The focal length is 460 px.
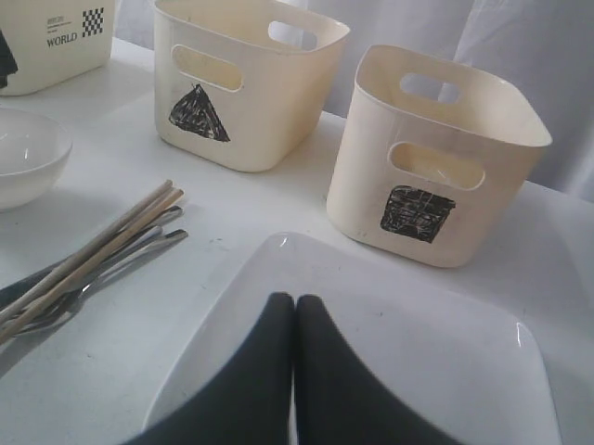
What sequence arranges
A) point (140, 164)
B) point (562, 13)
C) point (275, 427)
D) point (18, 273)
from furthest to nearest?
point (562, 13) > point (140, 164) > point (18, 273) > point (275, 427)

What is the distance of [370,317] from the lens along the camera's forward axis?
37.4cm

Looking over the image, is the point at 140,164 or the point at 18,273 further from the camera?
the point at 140,164

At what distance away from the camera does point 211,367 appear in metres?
0.301

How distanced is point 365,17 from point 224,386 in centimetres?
73.1

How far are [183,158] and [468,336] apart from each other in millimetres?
349

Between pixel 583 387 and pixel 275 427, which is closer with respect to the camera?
pixel 275 427

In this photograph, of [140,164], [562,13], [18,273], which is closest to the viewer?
[18,273]

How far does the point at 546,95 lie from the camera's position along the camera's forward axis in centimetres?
71.7

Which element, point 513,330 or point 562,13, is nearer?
point 513,330

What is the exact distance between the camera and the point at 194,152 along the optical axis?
53.1 cm

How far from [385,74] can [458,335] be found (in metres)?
0.349

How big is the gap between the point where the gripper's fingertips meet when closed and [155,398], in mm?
193

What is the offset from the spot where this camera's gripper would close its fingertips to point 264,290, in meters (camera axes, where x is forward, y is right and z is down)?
(0.250, -0.025, 0.036)

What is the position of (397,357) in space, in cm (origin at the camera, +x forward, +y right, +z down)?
(34.6, 7.6, 11.4)

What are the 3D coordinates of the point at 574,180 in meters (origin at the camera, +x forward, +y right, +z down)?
(0.773, 0.465, -0.044)

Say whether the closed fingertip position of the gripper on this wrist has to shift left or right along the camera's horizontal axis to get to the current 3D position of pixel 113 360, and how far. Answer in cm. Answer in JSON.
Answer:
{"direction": "left", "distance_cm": 11.6}

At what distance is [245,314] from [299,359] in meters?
0.262

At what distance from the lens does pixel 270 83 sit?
17.74 inches

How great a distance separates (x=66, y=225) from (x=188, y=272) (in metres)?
0.114

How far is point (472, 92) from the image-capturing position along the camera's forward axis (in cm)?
58.8

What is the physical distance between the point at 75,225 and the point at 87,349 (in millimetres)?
133

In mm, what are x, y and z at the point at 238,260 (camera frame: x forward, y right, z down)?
(400, -51, 47)

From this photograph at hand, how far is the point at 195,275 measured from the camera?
1.222 ft

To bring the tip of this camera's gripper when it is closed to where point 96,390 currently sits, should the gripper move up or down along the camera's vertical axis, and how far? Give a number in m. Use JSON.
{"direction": "down", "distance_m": 0.078}

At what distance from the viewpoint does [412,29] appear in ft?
2.338

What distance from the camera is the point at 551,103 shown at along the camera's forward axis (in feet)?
2.368
